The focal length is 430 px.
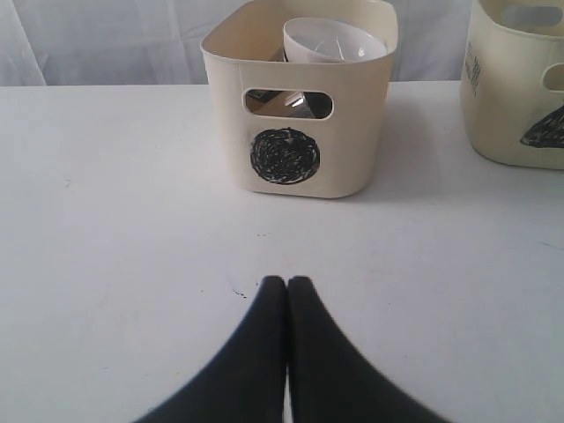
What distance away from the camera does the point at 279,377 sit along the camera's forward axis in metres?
0.076

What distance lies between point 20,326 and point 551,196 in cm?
48.3

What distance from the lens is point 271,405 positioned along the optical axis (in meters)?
0.064

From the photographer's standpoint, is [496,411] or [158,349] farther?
[158,349]

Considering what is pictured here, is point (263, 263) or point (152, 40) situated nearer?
point (263, 263)

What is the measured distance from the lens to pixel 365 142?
0.404 meters

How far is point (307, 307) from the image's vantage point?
0.317ft

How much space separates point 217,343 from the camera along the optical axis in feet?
0.983

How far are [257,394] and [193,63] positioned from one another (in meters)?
0.741

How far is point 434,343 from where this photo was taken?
0.975 feet

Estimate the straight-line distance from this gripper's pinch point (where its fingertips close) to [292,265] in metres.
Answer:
0.244

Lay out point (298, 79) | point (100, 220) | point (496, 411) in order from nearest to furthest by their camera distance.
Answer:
point (496, 411) → point (298, 79) → point (100, 220)

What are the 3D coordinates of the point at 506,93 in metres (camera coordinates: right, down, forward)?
(0.226, -0.098, 0.438)

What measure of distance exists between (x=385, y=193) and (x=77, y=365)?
1.021 feet

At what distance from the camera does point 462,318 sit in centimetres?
31.4

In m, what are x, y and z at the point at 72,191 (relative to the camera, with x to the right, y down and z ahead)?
(-0.220, 0.000, 0.462)

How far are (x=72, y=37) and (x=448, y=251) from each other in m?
0.679

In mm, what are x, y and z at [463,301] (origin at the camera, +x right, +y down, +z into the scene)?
(137, 82, 328)

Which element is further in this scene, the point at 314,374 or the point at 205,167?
the point at 205,167

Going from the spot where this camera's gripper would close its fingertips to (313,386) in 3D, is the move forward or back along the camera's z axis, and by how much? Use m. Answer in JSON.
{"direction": "back", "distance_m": 0.051}

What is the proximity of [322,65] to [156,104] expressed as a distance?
1.255 ft

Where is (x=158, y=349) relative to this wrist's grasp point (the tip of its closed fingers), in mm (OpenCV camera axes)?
(-85, 75, 177)

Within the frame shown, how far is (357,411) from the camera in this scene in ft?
0.201

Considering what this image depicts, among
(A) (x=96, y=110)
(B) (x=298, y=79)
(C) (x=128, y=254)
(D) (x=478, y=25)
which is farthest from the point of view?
(A) (x=96, y=110)

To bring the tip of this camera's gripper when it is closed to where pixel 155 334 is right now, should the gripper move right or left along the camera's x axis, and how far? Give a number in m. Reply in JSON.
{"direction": "left", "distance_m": 0.089}

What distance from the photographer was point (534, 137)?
0.449 meters

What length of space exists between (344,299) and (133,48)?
1.956 ft
